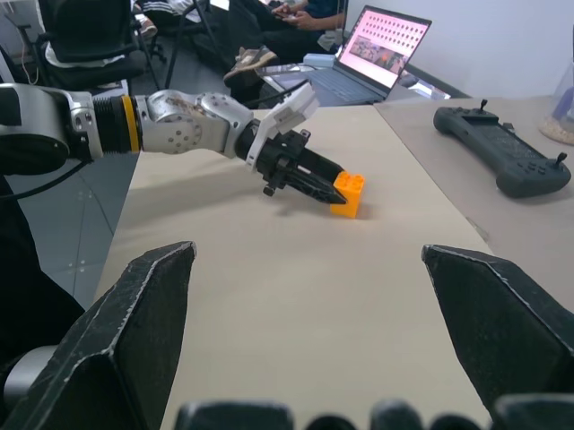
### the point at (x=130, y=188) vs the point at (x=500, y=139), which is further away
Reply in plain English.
The point at (x=500, y=139) is the farther one.

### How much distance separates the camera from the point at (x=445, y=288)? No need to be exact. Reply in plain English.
The camera is 0.09m from the point at (x=445, y=288).

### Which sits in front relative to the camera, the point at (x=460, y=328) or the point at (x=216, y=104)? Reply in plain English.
Closer: the point at (x=460, y=328)

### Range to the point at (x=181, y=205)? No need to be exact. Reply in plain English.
Roughly 0.41m from the viewpoint.

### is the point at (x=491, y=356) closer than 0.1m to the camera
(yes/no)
Yes.

